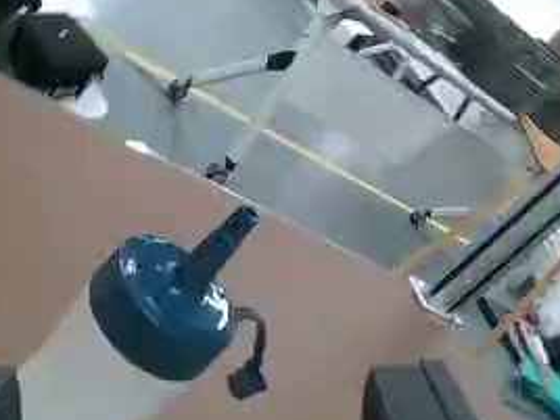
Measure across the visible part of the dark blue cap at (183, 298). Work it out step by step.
True span ~ 4.8 cm
Opposite edges: (169, 243), (203, 370)
Span in pixels = sqrt((203 - 169)**2 + (370 - 243)**2) = 131 px
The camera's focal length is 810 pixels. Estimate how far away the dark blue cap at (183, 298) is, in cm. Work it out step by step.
Distance from the camera = focal length * true span / span in pixels = 810 * 4.8 / 131 = 29.7 cm
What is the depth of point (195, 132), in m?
2.797
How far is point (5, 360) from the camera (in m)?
0.431
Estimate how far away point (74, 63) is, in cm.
193.3
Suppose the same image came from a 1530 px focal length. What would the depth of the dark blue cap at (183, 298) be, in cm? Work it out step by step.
Distance from the camera = focal length * true span / span in pixels = 1530 * 4.8 / 131 = 56.1 cm
